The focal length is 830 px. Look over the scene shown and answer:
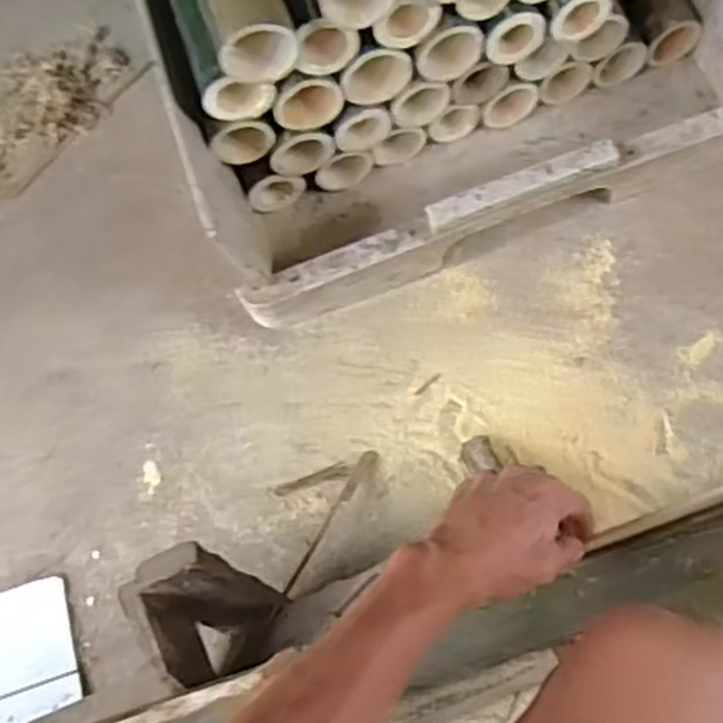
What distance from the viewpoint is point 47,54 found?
1.06 metres

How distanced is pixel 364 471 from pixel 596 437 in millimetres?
240

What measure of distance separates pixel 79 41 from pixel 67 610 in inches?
25.65

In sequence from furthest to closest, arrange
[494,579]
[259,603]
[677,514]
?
1. [259,603]
2. [677,514]
3. [494,579]

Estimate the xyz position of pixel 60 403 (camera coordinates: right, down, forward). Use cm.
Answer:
(-31.0, 4.9, 92.8)

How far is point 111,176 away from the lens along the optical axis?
101.7cm

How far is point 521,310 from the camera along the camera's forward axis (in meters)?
0.88

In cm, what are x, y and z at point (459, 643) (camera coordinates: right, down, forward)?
(7.1, 20.2, 57.3)

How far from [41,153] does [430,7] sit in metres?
0.50

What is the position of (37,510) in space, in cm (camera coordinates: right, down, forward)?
(-32.6, 15.7, 89.8)

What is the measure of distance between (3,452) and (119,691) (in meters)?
0.29

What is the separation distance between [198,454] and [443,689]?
36.4 centimetres

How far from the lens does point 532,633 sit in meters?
0.56

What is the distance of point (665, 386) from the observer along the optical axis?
830 mm

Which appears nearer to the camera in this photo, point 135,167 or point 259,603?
point 259,603

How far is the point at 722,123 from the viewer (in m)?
0.86

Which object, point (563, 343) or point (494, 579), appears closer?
point (494, 579)

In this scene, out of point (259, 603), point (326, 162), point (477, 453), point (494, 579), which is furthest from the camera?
point (326, 162)

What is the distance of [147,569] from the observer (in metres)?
0.67

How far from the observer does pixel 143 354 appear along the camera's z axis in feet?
3.04

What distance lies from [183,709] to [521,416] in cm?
42.3

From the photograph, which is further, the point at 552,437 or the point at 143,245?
the point at 143,245

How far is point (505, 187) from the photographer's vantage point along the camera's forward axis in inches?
33.19
